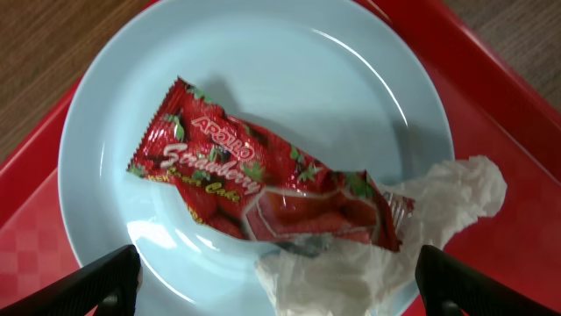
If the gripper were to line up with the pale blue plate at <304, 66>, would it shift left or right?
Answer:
Right, no doubt.
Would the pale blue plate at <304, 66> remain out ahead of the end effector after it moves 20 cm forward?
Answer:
no
